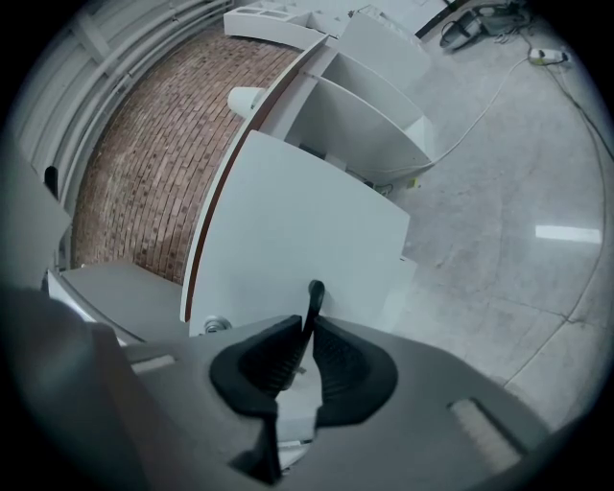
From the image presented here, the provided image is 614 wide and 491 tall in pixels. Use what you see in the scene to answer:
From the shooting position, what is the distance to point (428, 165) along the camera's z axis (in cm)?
55.2

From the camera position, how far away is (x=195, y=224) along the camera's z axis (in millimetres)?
758

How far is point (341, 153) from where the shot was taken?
2.531ft

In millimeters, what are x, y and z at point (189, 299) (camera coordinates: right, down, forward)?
(-269, 125, 264)

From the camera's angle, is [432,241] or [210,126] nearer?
[432,241]

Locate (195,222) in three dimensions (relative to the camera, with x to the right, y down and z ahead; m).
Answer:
(-0.694, -0.140, 0.757)

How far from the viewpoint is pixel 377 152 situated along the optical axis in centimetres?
64.9

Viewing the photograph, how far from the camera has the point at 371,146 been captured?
24.42 inches

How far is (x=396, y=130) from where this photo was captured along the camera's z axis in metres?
0.468

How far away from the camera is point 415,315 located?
0.455m

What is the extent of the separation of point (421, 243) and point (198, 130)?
1.466 metres

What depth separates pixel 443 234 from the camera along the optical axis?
44.7 centimetres

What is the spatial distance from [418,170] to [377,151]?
25.0 centimetres

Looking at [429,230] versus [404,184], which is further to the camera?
[404,184]

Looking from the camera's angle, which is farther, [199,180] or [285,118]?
[199,180]

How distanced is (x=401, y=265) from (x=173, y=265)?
124.3 cm

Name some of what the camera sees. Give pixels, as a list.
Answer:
- thin dark handle (312,296)

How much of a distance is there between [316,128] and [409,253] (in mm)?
764
